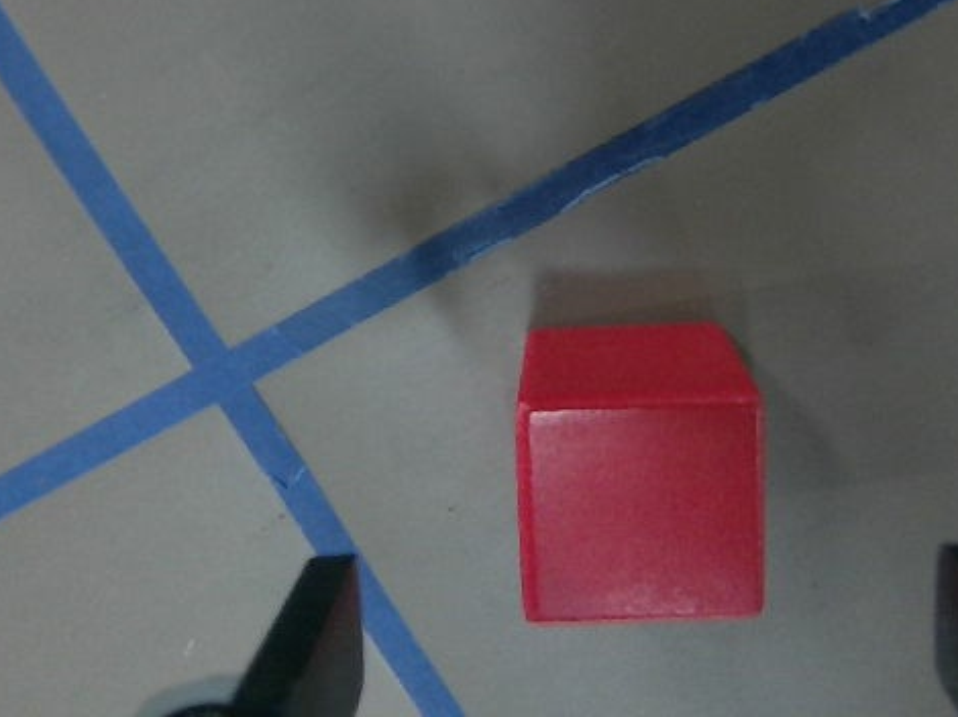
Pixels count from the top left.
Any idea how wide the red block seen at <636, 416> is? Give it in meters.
0.048 m
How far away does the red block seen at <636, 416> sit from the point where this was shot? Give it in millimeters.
185 mm
